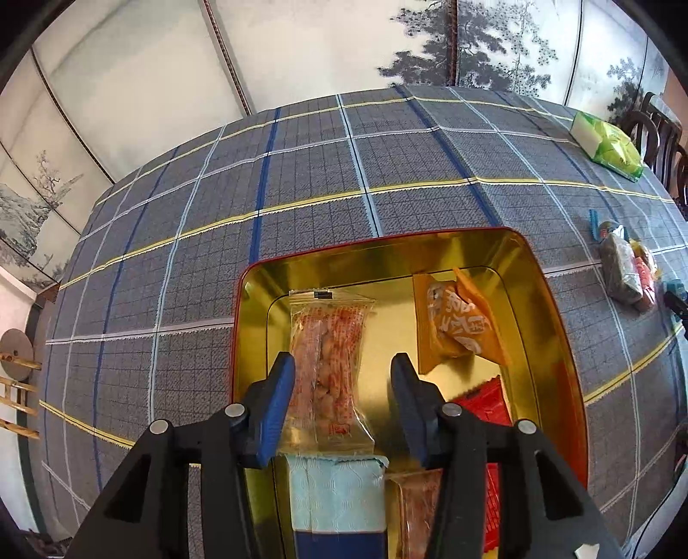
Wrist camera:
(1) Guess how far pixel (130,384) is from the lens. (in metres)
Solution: 0.177
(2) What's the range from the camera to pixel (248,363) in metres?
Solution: 0.138
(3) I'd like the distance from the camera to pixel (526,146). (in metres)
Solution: 0.250
